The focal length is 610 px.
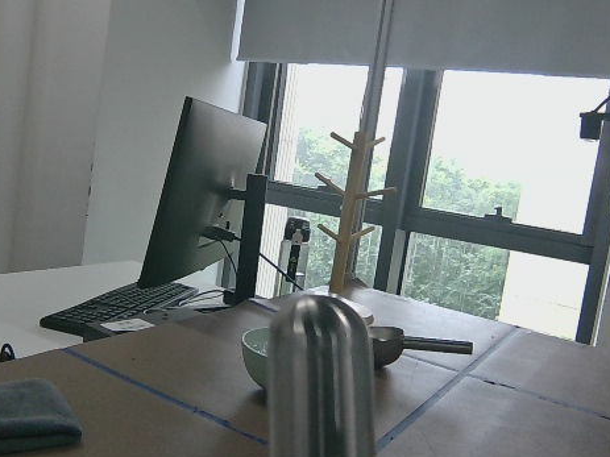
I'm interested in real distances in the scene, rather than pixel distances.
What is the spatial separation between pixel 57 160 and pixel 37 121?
7.36 inches

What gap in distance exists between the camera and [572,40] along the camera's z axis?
235.3cm

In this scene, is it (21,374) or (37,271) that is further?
(37,271)

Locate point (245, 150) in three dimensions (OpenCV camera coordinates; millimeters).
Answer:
(-129, -169, 1321)

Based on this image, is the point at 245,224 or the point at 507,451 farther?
the point at 245,224

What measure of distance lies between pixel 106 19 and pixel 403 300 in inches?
64.46

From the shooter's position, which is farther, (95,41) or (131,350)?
(95,41)

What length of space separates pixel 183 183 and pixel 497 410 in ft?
1.912

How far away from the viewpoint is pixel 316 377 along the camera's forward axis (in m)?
0.129

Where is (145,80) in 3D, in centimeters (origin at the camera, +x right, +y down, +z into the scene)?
(-66.7, -61.8, 252.7)

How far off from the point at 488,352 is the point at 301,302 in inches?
38.85

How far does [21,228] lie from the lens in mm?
2498

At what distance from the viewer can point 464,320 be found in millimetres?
1263

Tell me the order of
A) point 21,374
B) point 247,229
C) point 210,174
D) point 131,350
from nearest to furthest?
1. point 21,374
2. point 131,350
3. point 210,174
4. point 247,229

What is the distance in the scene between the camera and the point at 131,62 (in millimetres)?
2431

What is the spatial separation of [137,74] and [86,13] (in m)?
0.299

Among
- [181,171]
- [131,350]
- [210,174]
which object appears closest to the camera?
[131,350]

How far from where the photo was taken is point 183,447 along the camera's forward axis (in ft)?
1.881

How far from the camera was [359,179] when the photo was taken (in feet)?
3.793

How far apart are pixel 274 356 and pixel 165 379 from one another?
2.070 ft

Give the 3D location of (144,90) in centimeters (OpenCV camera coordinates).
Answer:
(-67.3, -57.9, 252.9)

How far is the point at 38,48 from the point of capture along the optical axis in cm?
240.9

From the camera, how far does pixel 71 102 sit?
2.358m
